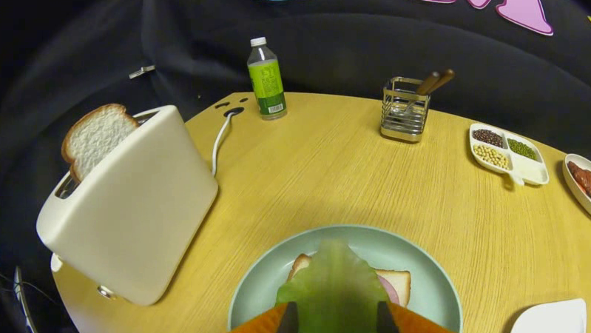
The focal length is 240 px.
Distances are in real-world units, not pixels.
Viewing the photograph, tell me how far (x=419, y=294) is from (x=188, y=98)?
102.3cm

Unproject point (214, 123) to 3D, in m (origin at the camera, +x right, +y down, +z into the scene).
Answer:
(-0.219, -0.139, 0.619)

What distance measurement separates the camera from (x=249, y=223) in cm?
29.4

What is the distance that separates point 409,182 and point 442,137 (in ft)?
0.583

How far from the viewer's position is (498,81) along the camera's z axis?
0.390 metres

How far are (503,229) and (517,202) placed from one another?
79 mm

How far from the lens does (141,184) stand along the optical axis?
0.213 meters

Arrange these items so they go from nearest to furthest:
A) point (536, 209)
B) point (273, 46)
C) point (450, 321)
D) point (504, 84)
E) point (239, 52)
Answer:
1. point (450, 321)
2. point (536, 209)
3. point (504, 84)
4. point (273, 46)
5. point (239, 52)

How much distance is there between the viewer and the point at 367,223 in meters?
0.266

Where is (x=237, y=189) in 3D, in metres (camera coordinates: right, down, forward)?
(-0.088, 0.036, 0.361)

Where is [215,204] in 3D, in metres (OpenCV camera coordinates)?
(-0.118, 0.058, 0.337)

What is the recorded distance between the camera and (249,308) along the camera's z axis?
7.04 inches

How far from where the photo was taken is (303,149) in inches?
16.88

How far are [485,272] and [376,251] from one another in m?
0.131

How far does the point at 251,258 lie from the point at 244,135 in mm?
335

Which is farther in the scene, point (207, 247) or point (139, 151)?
point (207, 247)

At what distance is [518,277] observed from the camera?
0.153 metres

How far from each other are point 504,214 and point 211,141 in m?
0.571

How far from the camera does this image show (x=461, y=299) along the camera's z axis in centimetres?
15.8

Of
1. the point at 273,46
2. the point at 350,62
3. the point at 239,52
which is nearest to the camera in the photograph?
the point at 350,62

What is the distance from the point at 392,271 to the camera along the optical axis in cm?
18.4

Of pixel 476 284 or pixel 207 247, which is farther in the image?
pixel 207 247

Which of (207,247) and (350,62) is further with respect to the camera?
(350,62)
